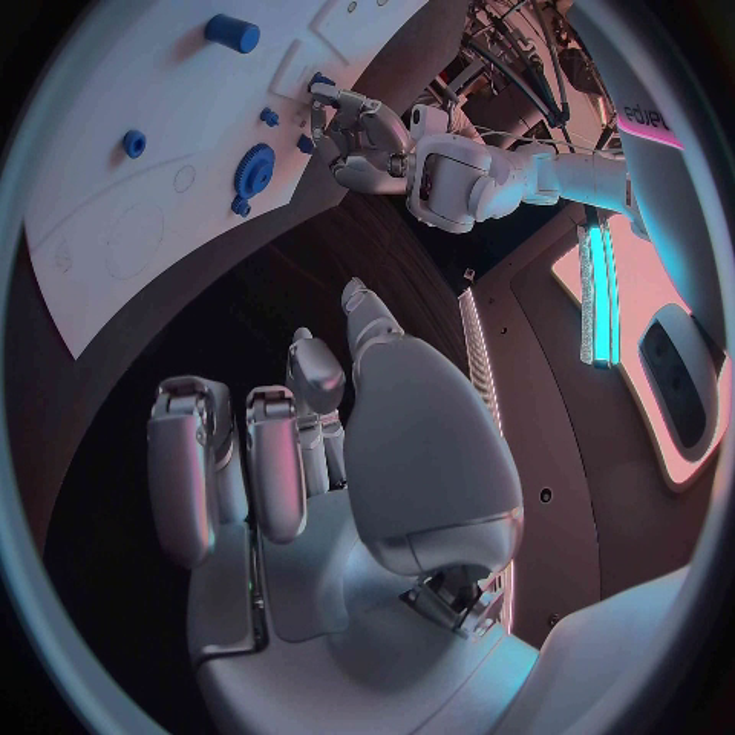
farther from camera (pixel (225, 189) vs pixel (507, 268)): pixel (507, 268)
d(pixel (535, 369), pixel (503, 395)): 1.1 feet
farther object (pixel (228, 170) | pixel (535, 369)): pixel (535, 369)
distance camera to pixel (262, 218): 1.0 feet
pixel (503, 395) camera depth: 5.2 feet
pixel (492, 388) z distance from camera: 5.6 feet
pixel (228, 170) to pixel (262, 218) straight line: 0.6 feet
